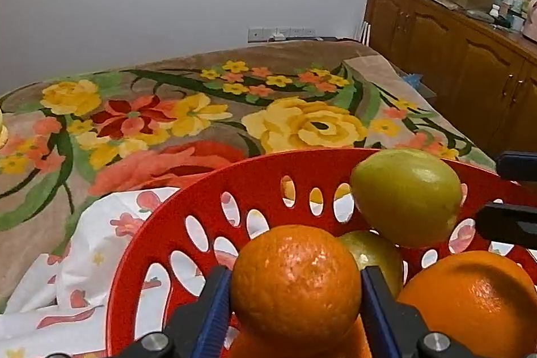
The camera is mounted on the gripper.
the small orange at <295, 290> how wide
Answer "N/A" if you can't see it.

About 4.1 cm.

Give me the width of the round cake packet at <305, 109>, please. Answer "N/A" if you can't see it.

N/A

